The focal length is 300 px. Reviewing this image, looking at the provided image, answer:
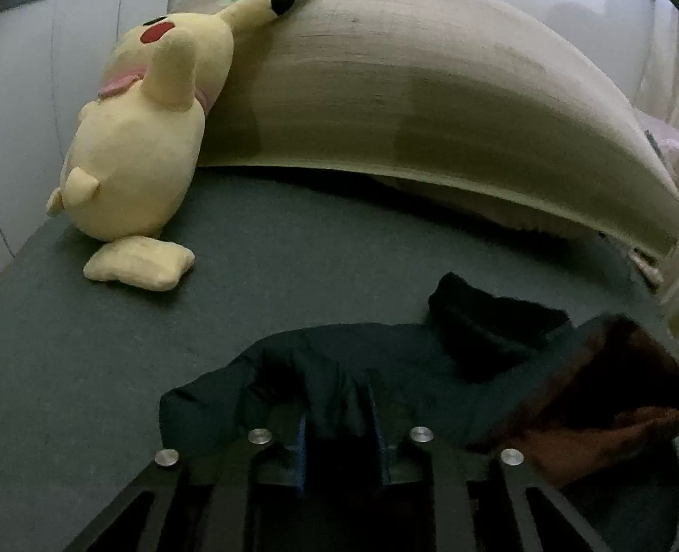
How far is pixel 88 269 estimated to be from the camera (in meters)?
0.22

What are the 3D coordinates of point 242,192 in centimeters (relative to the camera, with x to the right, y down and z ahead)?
(-13.1, -11.6, 38.9)

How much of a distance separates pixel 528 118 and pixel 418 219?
0.733 ft

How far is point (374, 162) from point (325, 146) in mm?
65

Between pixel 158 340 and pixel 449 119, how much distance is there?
0.39 metres

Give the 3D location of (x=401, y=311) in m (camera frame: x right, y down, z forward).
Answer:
(0.060, 0.034, 0.287)

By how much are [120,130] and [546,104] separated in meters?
0.48

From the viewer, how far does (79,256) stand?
0.823 feet

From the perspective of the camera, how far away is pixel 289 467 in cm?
6.8

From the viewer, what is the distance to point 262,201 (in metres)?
0.38

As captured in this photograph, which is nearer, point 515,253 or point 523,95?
point 523,95

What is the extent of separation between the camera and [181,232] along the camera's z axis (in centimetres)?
30.7

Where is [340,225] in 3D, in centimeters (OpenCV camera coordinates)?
(0.1, -6.3, 37.1)

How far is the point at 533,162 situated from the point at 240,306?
406 mm

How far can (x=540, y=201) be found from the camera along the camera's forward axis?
0.37 meters

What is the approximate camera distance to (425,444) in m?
0.07

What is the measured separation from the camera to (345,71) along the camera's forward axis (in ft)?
1.00

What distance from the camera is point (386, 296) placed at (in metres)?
0.30

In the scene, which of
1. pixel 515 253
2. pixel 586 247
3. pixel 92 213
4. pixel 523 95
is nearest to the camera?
pixel 92 213

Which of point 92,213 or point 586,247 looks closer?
point 92,213

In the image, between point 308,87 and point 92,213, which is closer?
point 92,213

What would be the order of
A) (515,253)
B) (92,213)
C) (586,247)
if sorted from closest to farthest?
(92,213) < (515,253) < (586,247)

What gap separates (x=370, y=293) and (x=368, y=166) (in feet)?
0.58
